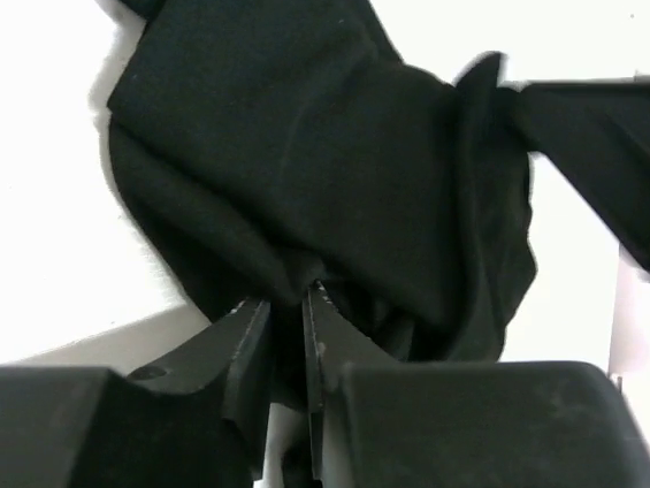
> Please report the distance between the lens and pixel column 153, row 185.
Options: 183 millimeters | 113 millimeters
113 millimeters
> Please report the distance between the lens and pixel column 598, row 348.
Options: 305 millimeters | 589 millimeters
589 millimeters
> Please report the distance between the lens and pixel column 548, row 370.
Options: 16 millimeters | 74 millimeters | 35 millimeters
35 millimeters
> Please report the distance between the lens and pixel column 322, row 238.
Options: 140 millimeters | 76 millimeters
140 millimeters
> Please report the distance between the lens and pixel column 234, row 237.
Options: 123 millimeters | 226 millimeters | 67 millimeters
123 millimeters
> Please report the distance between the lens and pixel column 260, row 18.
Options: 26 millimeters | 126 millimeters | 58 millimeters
126 millimeters
